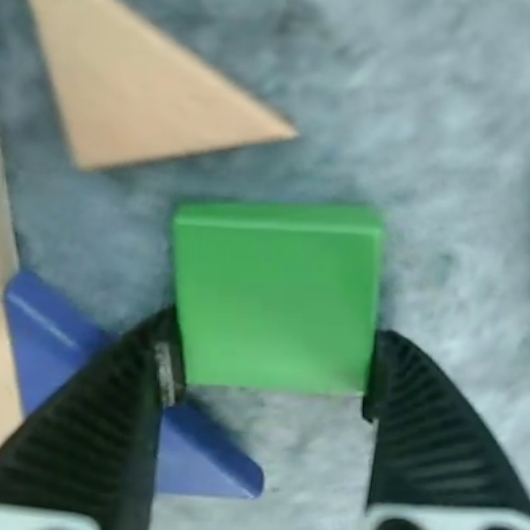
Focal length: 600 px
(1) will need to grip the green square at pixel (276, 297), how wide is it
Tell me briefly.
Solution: Something like 3.5 centimetres.
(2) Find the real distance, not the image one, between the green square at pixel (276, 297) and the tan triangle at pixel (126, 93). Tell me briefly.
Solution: Somewhere around 4.1 centimetres.
